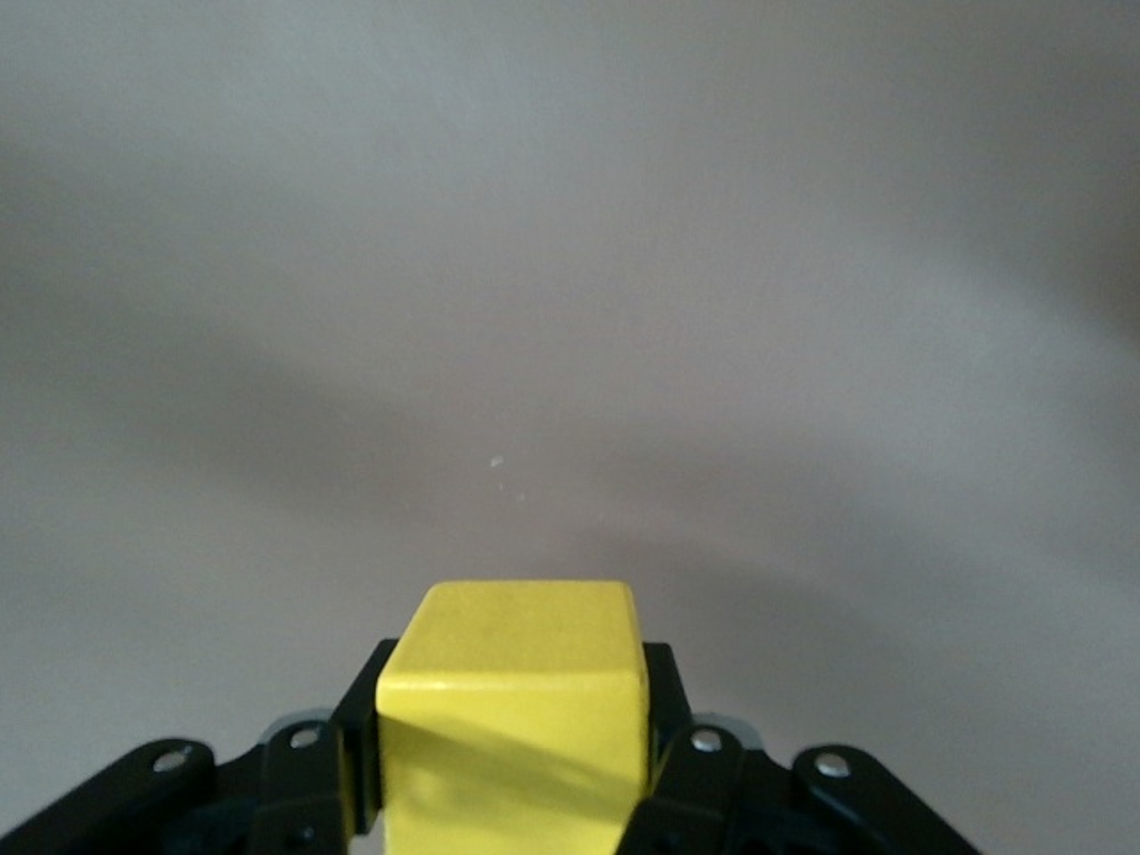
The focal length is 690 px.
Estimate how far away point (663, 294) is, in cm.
29.8
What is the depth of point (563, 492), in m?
0.322
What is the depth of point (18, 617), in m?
0.355
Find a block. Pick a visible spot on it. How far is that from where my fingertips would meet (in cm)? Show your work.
Where the fingertips would meet: at (529, 681), depth ≈ 16.4 cm
Block: at (512, 690), depth ≈ 12.0 cm
Forward = object depth - fingertip depth = 12.0 - 16.4 = -4.4 cm
Right of the fingertips ≈ 0.0 cm
Down from the fingertips ≈ -1.4 cm
Straight-line distance = √(forward² + right² + down²) = √((-4.4)² + 0.0² + (-1.4)²) = 4.6 cm
